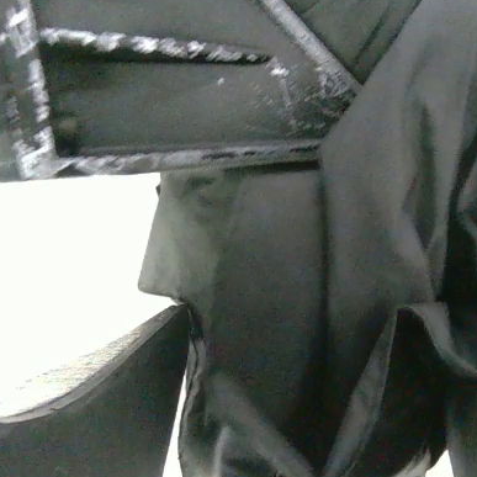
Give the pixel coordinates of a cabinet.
I don't see any cabinet in this image.
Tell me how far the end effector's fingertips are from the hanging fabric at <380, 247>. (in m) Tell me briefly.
Measured at the fingertips, my distance to the hanging fabric at <380, 247> is 0.04m.
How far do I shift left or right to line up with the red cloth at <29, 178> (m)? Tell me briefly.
I can't see the red cloth here.
